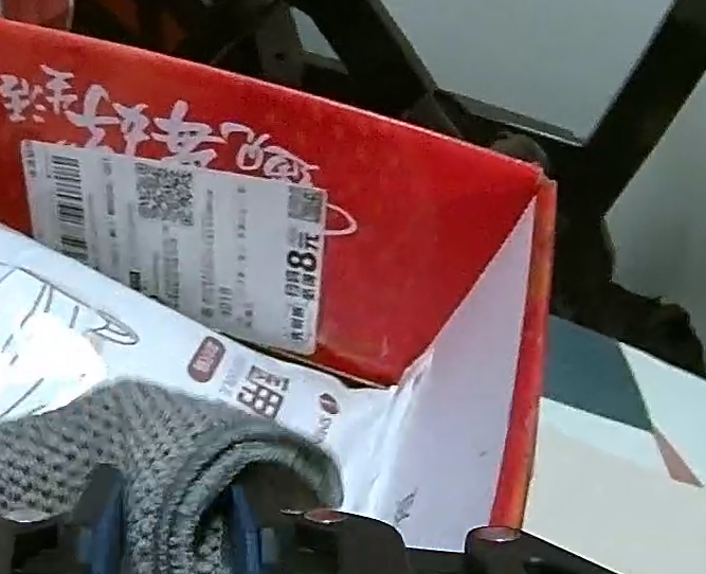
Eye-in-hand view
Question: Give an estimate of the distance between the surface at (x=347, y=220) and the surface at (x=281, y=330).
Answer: 6.0 centimeters

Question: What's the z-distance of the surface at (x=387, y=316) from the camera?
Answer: 30.6 centimeters

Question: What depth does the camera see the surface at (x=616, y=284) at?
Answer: 117.2 centimeters

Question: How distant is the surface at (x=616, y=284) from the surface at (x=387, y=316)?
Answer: 95.2 centimeters

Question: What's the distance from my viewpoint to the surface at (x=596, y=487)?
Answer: 33.7 centimeters

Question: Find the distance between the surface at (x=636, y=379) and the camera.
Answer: 40.7 centimeters

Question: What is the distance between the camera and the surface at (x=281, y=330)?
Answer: 32.2 centimeters

